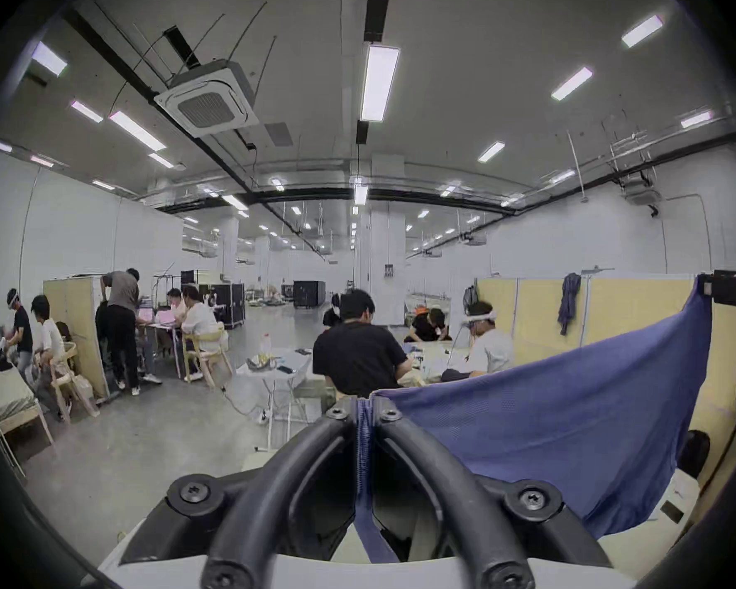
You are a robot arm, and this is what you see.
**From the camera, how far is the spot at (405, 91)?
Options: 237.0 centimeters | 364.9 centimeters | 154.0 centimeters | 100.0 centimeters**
364.9 centimeters

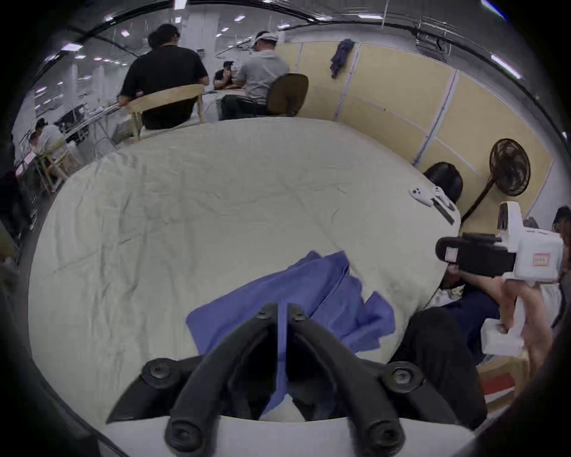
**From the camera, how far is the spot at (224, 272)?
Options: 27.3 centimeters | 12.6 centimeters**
27.3 centimeters

